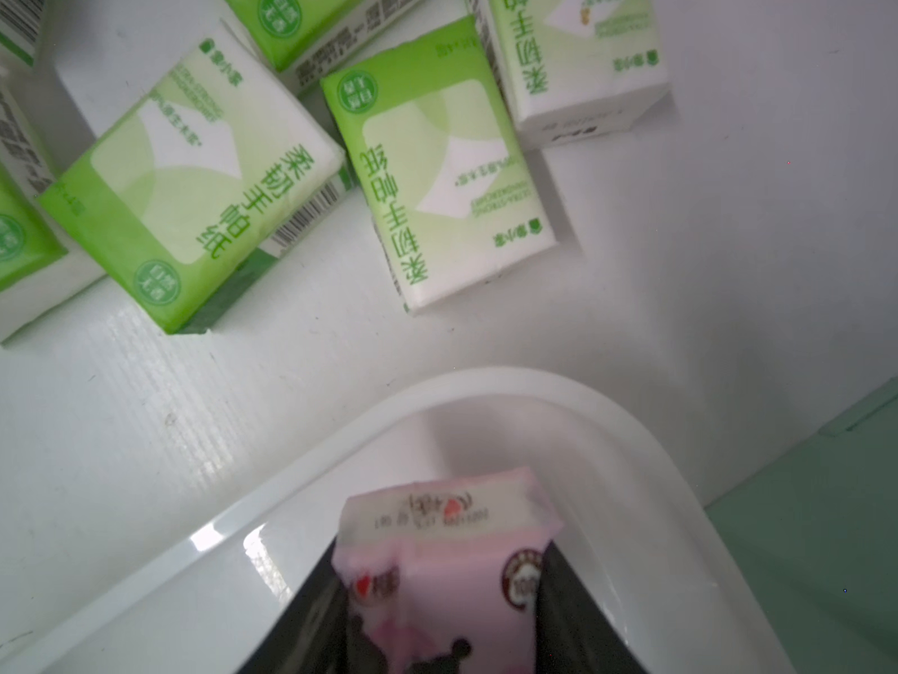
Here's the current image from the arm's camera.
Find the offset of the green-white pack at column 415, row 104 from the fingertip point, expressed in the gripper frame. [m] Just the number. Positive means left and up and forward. +0.007, +0.095, +0.071
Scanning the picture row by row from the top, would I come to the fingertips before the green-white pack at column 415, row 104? no
